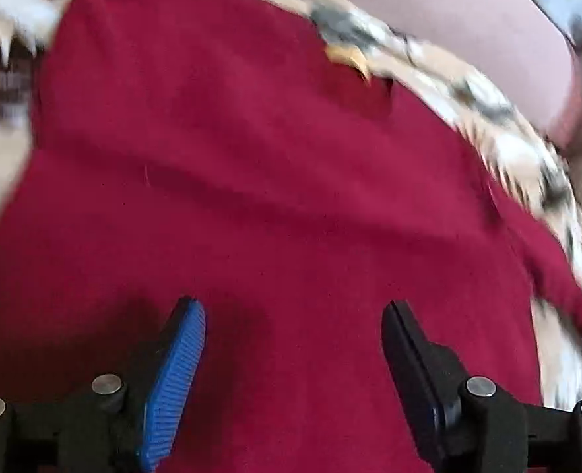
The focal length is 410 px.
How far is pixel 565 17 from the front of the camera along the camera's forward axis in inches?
21.58

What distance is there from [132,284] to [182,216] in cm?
4.3

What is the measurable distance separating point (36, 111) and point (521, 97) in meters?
0.623

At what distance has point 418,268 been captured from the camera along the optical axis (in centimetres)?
25.0

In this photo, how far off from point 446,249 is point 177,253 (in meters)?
0.191

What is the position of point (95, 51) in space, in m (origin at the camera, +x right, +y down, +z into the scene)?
(-0.106, -0.098, 0.185)

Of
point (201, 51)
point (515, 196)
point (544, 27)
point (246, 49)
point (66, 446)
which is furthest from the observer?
point (544, 27)

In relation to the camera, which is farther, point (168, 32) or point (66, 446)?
point (168, 32)

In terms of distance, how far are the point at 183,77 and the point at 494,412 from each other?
0.221 metres

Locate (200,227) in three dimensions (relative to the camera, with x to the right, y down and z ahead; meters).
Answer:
(-0.041, -0.004, 0.180)

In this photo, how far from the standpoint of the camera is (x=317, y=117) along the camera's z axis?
0.278 m

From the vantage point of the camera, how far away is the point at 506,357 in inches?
9.90

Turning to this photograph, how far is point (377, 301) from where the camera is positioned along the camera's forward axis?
217 mm

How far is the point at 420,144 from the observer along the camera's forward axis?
1.130 feet

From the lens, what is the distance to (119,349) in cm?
13.3

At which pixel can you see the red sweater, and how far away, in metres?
(270,202), 0.210 metres

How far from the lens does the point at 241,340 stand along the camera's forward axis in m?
0.163

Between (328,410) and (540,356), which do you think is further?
(540,356)
